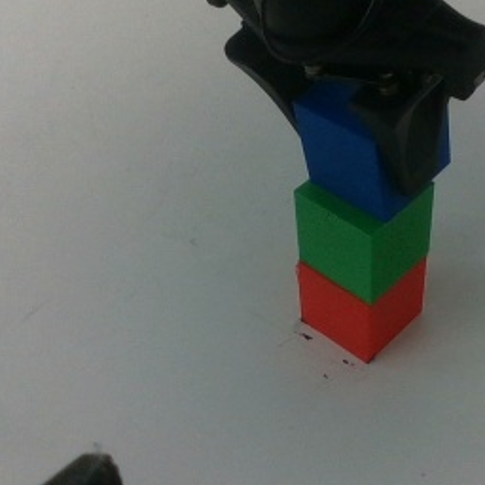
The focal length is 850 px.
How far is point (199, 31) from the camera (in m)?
0.679
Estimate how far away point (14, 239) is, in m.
0.526
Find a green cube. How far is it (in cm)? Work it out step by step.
Pixel: (364, 252)
Edges: (300, 241), (429, 245)
Span in pixels = √((429 - 300)² + (245 - 241)²) = 129 px
Physical span ≈ 6.6 cm
Depth = focal length · physical span / span in pixels = 850 · 6.6 / 129 = 43.5 cm
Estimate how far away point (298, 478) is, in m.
0.423
